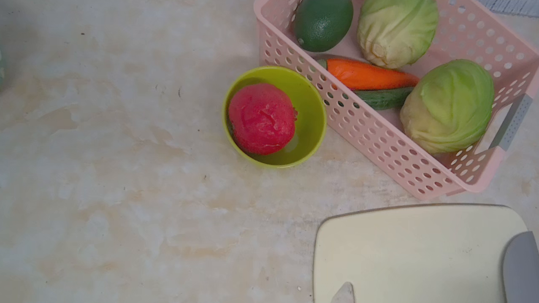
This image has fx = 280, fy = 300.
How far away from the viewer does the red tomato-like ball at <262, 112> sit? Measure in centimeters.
I'd estimate 28 cm.
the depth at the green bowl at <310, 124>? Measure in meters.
Approximately 0.32 m.
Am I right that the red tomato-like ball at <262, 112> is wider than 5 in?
nope
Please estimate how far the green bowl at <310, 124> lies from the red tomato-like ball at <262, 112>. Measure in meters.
I get 0.07 m.
